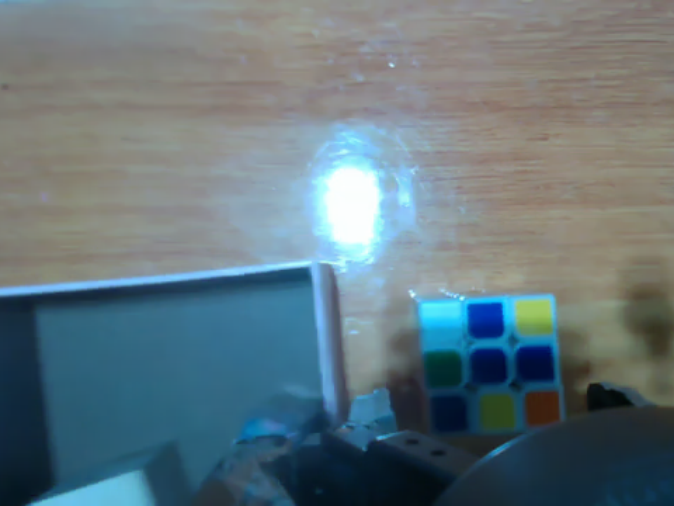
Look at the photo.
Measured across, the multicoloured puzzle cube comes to 0.054 m.
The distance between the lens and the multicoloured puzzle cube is 0.256 m.
